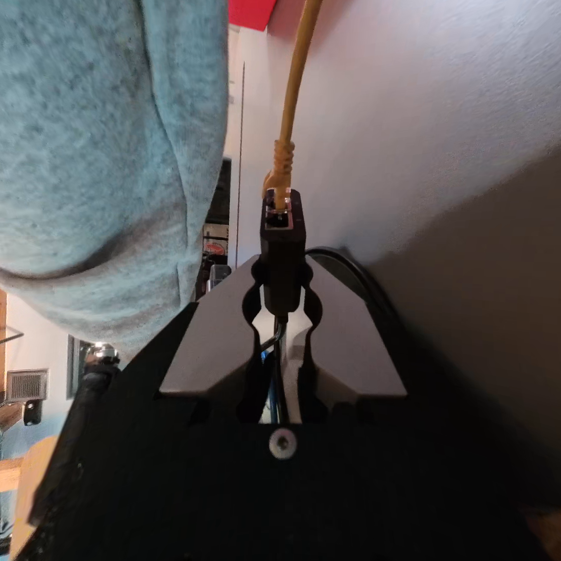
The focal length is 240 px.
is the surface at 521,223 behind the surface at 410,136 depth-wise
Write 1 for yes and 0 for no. 0
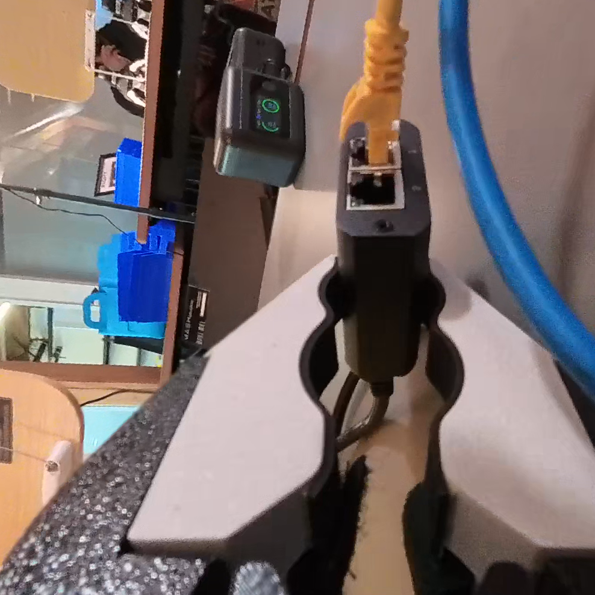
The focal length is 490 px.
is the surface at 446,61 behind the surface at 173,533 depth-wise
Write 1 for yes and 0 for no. 1
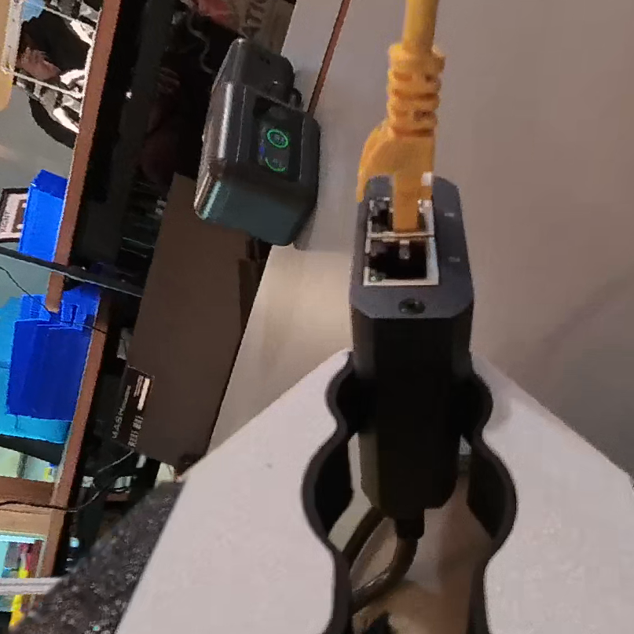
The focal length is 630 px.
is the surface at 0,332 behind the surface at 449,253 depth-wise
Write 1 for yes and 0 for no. 1
